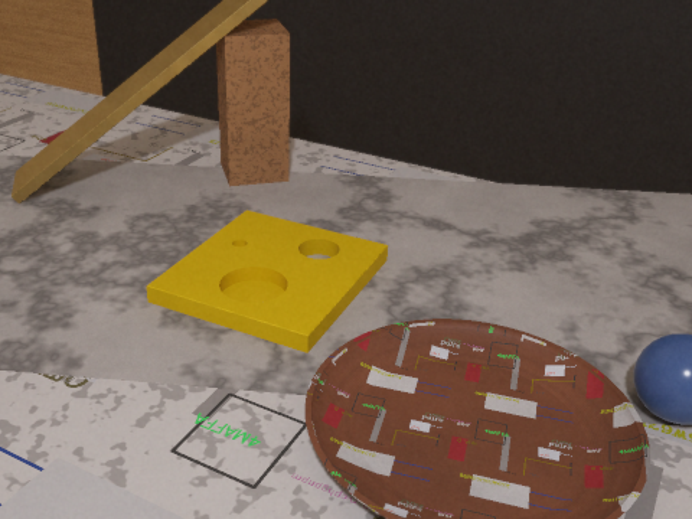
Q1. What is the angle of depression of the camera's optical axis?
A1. 30 deg

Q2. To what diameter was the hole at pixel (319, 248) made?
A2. 2.5 cm

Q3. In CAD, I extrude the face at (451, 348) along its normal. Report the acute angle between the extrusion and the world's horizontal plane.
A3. 71 deg

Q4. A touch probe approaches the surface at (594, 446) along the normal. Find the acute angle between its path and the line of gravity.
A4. 15 deg

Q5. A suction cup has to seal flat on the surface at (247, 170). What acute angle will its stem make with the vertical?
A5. 90 deg

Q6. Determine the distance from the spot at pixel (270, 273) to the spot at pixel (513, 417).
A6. 16.5 cm

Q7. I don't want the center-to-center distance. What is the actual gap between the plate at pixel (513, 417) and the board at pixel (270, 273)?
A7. 1.9 cm

